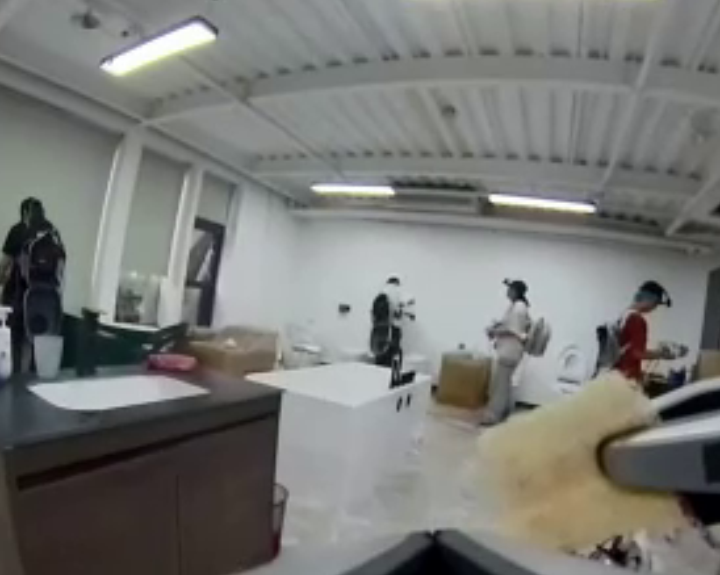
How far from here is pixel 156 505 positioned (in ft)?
2.582

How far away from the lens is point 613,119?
2805 millimetres

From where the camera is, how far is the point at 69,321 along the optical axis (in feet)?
10.981

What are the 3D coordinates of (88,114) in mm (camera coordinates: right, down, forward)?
(-2817, -1829, 3707)

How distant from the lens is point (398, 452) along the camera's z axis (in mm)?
2507

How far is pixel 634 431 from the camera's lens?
155mm

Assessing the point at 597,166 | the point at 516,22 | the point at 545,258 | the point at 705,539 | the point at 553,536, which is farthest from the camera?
the point at 545,258

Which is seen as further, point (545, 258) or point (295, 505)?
point (545, 258)

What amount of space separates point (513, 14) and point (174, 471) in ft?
9.020

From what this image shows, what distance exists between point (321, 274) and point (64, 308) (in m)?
3.261

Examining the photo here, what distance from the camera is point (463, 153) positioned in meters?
4.238

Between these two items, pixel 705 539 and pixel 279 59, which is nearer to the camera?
pixel 705 539

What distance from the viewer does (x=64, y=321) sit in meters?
3.364

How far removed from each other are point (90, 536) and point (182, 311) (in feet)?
16.640

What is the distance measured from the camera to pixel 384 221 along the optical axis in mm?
5530

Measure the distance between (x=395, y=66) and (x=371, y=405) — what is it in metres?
2.384

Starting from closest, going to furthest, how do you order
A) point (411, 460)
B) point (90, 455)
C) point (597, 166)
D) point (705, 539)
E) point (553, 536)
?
point (553, 536) < point (90, 455) < point (705, 539) < point (411, 460) < point (597, 166)

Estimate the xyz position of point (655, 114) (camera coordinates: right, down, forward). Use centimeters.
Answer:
(223.2, -145.2, 250.9)

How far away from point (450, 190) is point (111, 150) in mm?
3952

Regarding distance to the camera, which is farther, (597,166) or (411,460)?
(597,166)

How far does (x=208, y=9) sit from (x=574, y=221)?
433.9 centimetres

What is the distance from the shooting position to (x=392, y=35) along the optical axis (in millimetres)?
2555

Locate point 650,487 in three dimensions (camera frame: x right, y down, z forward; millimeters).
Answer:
(130, 88, 135)
